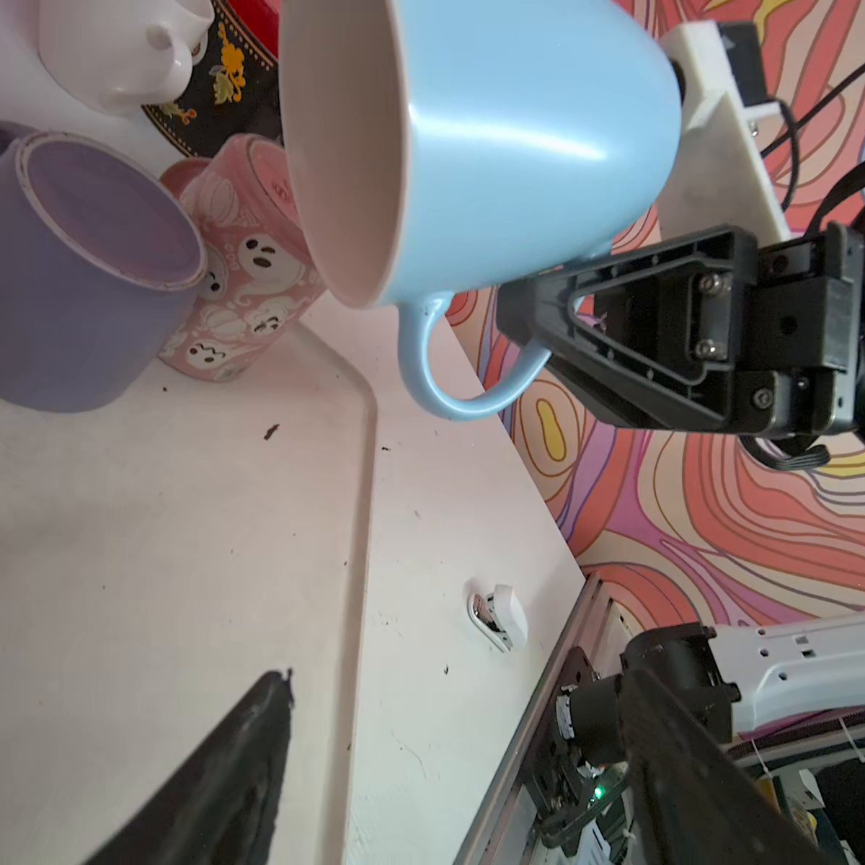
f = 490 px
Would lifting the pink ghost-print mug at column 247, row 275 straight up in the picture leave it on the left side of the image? yes
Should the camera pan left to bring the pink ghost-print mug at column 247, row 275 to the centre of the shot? yes
